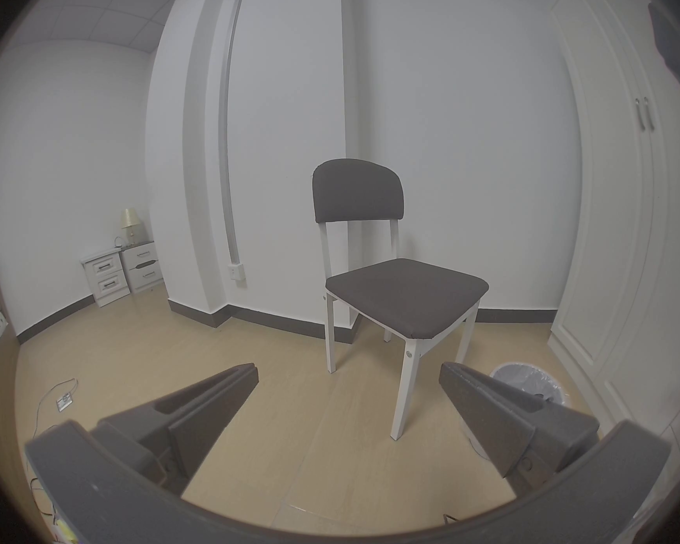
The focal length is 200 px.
Question: Checking: how far is the surface at x=169, y=284 from my camera right now? Reply in plain English.
Answer: Around 115.1 centimeters.

Question: What's the range from the camera to the surface at x=241, y=198? Reply in plain English.
Answer: I'd estimate 89.8 centimeters.

Question: How far from the surface at x=402, y=392 is the surface at x=396, y=436? Reply in plain English.
Answer: Looks like 21.6 centimeters.

Question: Tell me how far into the scene the surface at x=396, y=436 sits, measured from the camera. Reply in plain English.
Answer: Estimated at 48.7 centimeters.

Question: Report the depth value at the surface at x=402, y=392. Reply in plain English.
Answer: 42.5 centimeters from the camera.

Question: how far away is the surface at x=333, y=287 from the camera in this shot
Reply in plain English.
Answer: The surface at x=333, y=287 sits about 57.9 centimeters away.

